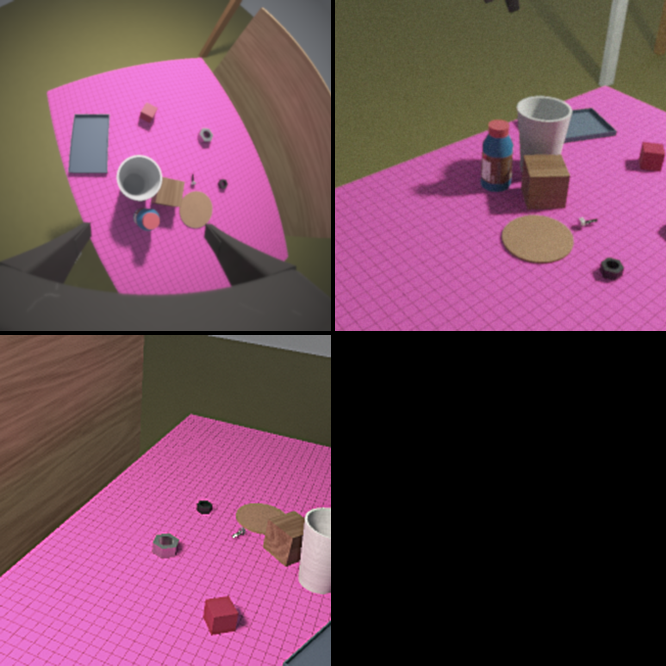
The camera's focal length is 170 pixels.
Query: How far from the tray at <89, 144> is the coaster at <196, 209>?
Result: ~31.5 cm
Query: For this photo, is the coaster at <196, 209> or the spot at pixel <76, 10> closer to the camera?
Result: The coaster at <196, 209>
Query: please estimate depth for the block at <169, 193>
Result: ~36.6 cm
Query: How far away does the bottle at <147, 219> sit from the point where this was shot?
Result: ~29.7 cm
